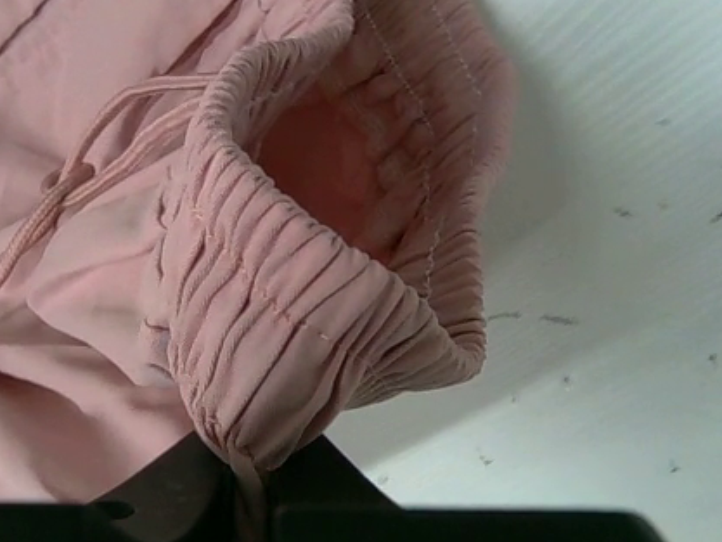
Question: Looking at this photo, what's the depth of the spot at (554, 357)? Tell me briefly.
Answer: The spot at (554, 357) has a depth from the camera of 27.1 cm.

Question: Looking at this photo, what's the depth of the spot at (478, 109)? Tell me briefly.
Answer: The spot at (478, 109) has a depth from the camera of 21.9 cm.

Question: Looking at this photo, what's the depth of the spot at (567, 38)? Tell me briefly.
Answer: The spot at (567, 38) has a depth from the camera of 23.0 cm.

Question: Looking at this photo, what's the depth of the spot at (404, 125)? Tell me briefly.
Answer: The spot at (404, 125) has a depth from the camera of 22.8 cm.

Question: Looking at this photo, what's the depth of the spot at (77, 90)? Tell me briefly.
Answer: The spot at (77, 90) has a depth from the camera of 26.8 cm.

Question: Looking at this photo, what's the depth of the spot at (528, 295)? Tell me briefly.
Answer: The spot at (528, 295) has a depth from the camera of 26.5 cm.

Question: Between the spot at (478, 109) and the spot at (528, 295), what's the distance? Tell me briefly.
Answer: Straight-line distance, the spot at (478, 109) to the spot at (528, 295): 8.0 cm.

